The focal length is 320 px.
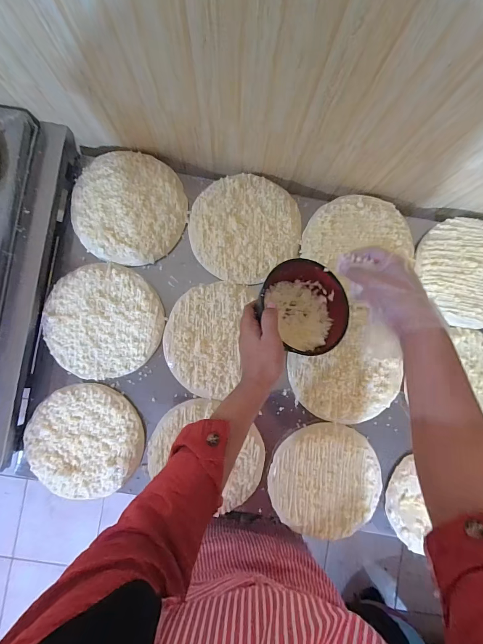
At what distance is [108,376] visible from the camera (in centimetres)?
56.7

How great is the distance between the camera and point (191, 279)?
586 millimetres

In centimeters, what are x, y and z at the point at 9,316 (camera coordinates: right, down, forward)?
(-39.6, -1.0, 54.3)

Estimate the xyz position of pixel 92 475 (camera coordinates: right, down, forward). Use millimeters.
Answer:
(-257, 266, 551)

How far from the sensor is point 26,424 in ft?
1.878

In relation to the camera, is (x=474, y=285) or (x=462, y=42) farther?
(x=474, y=285)

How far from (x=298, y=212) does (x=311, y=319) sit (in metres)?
0.214

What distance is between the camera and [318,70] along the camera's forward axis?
36.0 cm

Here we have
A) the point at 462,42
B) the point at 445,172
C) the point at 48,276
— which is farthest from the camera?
the point at 48,276

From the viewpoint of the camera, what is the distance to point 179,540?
32.6cm

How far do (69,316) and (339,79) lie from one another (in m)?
0.529

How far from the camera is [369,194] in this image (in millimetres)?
610

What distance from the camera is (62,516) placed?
4.523ft

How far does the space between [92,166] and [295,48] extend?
1.325ft

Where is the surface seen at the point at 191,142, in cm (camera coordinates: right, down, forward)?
(-8.5, -30.5, 54.2)

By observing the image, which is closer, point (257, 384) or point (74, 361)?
point (257, 384)

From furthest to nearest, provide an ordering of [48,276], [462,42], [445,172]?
[48,276], [445,172], [462,42]

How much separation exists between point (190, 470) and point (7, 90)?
0.626m

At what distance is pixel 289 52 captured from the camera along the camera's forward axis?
1.130 ft

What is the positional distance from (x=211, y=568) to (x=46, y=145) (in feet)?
2.506

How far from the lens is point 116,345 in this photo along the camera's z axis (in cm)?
56.5

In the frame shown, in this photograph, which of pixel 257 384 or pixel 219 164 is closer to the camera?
pixel 257 384

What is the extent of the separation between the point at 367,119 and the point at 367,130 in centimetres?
2.2
